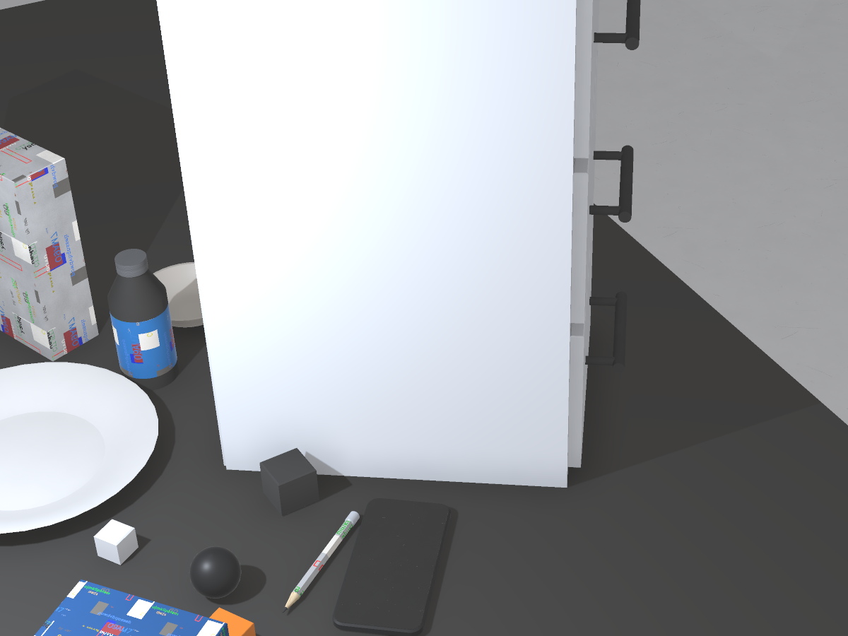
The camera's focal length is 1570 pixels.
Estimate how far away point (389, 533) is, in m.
1.352
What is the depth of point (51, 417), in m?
1.508
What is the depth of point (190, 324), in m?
1.602
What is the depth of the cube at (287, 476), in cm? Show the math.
Real size ≈ 5.1 cm
Endpoints: (279, 454), (300, 508)
Size in pixels = √((300 − 279)² + (508 − 454)²) = 58 px
Distance = focal length × real size ÷ size in pixels = 1570 × 5.1 ÷ 58 = 138.1 cm
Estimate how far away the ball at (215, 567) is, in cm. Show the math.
Real size ≈ 4.2 cm
Endpoints: (215, 546), (215, 598)
Size in pixels = 598 − 546 = 52 px
Distance = focal length × real size ÷ size in pixels = 1570 × 4.2 ÷ 52 = 126.8 cm
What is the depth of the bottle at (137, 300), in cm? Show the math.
Real size ≈ 14.5 cm
Endpoints: (128, 249), (153, 389)
Size in pixels = √((153 − 128)² + (389 − 249)²) = 142 px
Distance = focal length × real size ÷ size in pixels = 1570 × 14.5 ÷ 142 = 160.3 cm
